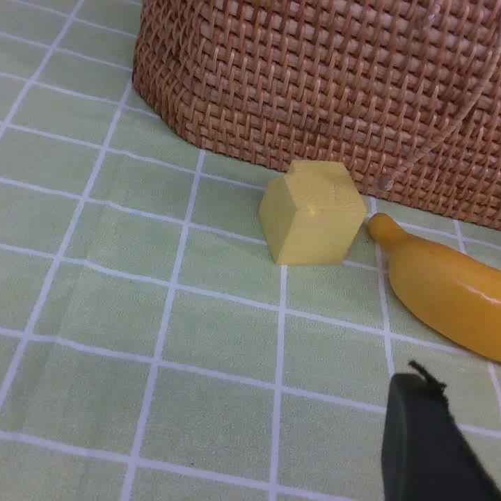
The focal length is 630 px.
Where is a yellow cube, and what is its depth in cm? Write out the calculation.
Pixel: (312, 209)
Edge pixels: (313, 161), (313, 264)
Size in the image = 264 - 161 = 103 px
True size ≈ 4.5 cm
Depth = focal length * true size / size in the image = 630 * 4.5 / 103 = 27.5 cm
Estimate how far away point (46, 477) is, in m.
0.18
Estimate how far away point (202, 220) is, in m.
0.28
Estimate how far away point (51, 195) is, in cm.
26.5
